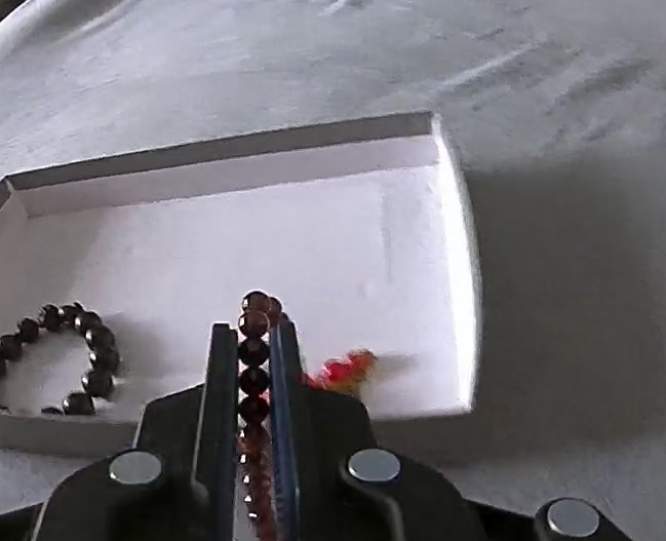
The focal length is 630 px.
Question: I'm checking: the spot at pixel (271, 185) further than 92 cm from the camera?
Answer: No

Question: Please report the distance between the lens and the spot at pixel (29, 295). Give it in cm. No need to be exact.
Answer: 35 cm

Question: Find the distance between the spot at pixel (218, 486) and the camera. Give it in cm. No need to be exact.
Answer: 8 cm

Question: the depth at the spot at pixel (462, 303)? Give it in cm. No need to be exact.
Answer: 27 cm

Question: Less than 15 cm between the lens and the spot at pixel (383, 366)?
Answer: No

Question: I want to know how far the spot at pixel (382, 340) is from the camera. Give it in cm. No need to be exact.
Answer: 28 cm

